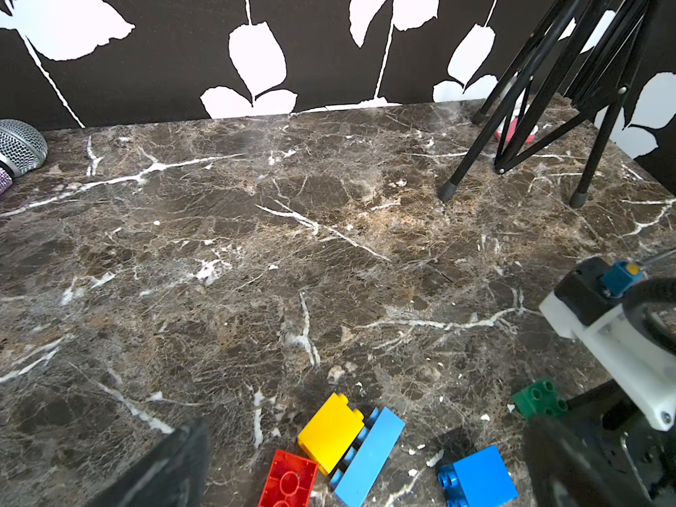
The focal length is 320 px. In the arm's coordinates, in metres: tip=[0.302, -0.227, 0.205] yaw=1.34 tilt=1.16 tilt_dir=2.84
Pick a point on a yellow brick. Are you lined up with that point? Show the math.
Yellow brick: at (333, 428)
Spot straight below the gripper: (322, 490)
Offset right in the image ≈ 0.005 m
Offset up in the image ≈ 0.033 m
Image right, in the arm's axes = (cos(yaw), sin(yaw)) = (cos(1.34), sin(1.34)) = (0.229, 0.973)
Image up, in the arm's axes = (-sin(yaw), cos(yaw)) = (-0.973, 0.229)
Move = offset right * image right + offset up * image up = 0.005 * (0.229, 0.973) + 0.033 * (-0.973, 0.229) = (-0.031, 0.012) m
Target = tip + move = (0.302, -0.227) + (-0.031, 0.012) = (0.271, -0.215) m
Length of the move = sqrt((-0.031)^2 + 0.012^2) = 0.033 m
Lined up (within 0.02 m)? 0.033 >= 0.02, so no
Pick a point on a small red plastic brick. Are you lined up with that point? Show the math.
Small red plastic brick: at (291, 476)
Spot straight below the gripper: (322, 490)
Offset right in the image ≈ -0.022 m
Offset up in the image ≈ 0.007 m
Image right, in the arm's axes = (cos(yaw), sin(yaw)) = (cos(1.34), sin(1.34)) = (0.229, 0.973)
Image up, in the arm's axes = (-sin(yaw), cos(yaw)) = (-0.973, 0.229)
Move = offset right * image right + offset up * image up = -0.022 * (0.229, 0.973) + 0.007 * (-0.973, 0.229) = (-0.012, -0.020) m
Target = tip + move = (0.302, -0.227) + (-0.012, -0.020) = (0.290, -0.247) m
Length of the move = sqrt((-0.012)^2 + (-0.020)^2) = 0.023 m
Lined up (within 0.02 m)? 0.023 >= 0.02, so no
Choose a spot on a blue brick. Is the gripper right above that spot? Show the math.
Blue brick: at (475, 480)
Spot straight below the gripper: (322, 490)
Offset right in the image ≈ 0.107 m
Offset up in the image ≈ 0.005 m
Image right, in the arm's axes = (cos(yaw), sin(yaw)) = (cos(1.34), sin(1.34)) = (0.229, 0.973)
Image up, in the arm's axes = (-sin(yaw), cos(yaw)) = (-0.973, 0.229)
Move = offset right * image right + offset up * image up = 0.107 * (0.229, 0.973) + 0.005 * (-0.973, 0.229) = (0.020, 0.105) m
Target = tip + move = (0.302, -0.227) + (0.020, 0.105) = (0.322, -0.122) m
Length of the move = sqrt(0.020^2 + 0.105^2) = 0.107 m
Lined up (within 0.02 m)? 0.107 >= 0.02, so no
